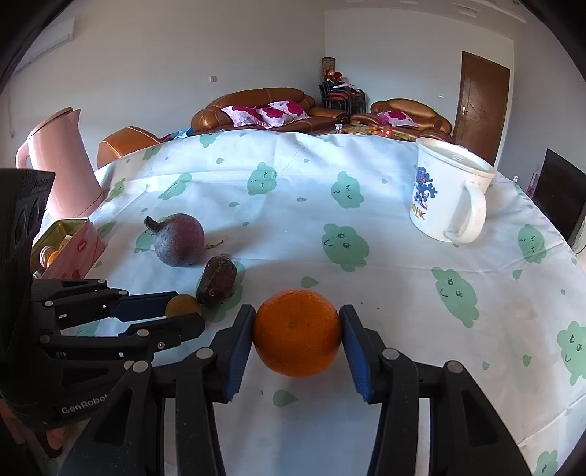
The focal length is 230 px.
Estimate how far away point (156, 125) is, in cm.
185.5
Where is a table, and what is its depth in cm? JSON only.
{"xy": [385, 278], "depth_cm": 18.0}
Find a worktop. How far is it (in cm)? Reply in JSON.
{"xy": [366, 256], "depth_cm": 20.0}
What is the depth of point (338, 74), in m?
3.105
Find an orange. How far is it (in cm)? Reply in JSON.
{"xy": [297, 331], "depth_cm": 9.9}
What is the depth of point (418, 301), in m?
0.160
